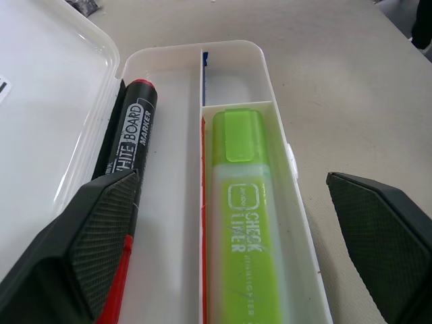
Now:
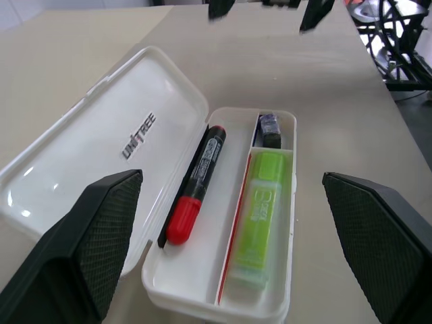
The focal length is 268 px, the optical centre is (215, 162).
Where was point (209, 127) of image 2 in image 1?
[125, 84]
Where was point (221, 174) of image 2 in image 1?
[161, 163]
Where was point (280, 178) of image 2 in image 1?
[263, 154]
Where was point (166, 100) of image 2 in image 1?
[26, 45]
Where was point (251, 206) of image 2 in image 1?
[227, 221]
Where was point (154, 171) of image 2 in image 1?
[19, 193]
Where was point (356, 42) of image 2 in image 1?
out of view
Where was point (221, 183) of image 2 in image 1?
[163, 180]
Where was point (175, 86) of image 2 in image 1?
[44, 18]
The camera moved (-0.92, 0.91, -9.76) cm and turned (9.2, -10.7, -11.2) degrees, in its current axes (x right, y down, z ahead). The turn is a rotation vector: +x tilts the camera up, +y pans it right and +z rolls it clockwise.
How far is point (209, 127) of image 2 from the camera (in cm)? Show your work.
In image 1: (125, 84)
Lens distortion: small
With the camera's turn undone = (125, 84) rotated by (-9.2, 10.7, 11.2) degrees = (191, 121)
Parallax in x = 191 - 209 = -18 px
Pixels from centre = 191 - 215 = -24 px
Depth = (focal length × move right - pixels from centre × move ahead) / parallax = (268 × (-0.92) - (-24) × (-9.76)) / (-18) = (-246.56 - 234.24) / (-18) = -480.8 / (-18) = 26.7 cm
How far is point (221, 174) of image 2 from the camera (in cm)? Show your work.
In image 1: (161, 163)
Lens distortion: small
With the camera's turn undone = (161, 163) rotated by (-9.2, 10.7, 11.2) degrees = (208, 200)
Parallax in y = 200 - 174 = 26 px
Pixels from centre = 200 - 162 = 38 px
Depth = (focal length × move down - pixels from centre × move ahead) / parallax = (268 × 0.91 - 38 × (-9.76)) / 26 = (243.88 - (-370.88)) / 26 = 614.76 / 26 = 23.6 cm
